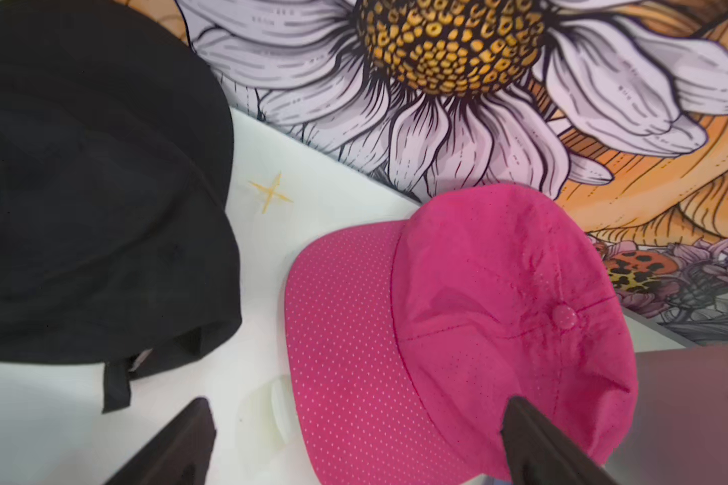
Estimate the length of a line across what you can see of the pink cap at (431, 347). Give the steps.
True size ~ 20.8 cm
Opposite edges: (291, 376), (620, 309)
Size in the image = sqrt((620 - 291)**2 + (376 - 309)**2) = 336 px
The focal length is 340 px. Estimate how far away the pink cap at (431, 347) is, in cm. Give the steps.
Depth = focal length * true size / size in the image = 340 * 20.8 / 336 = 21.0 cm
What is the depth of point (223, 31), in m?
0.222
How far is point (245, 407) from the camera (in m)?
0.199
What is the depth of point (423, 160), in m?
0.277
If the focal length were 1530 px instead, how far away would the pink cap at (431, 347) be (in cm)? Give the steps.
Depth = focal length * true size / size in the image = 1530 * 20.8 / 336 = 94.7 cm
